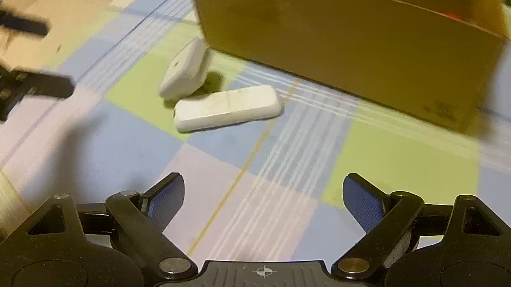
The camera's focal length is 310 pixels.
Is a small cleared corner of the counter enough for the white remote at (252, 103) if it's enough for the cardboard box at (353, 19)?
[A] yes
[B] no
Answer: [A] yes
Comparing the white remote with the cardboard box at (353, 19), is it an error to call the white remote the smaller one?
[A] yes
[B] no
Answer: [B] no
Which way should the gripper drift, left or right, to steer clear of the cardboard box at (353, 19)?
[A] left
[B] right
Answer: [A] left
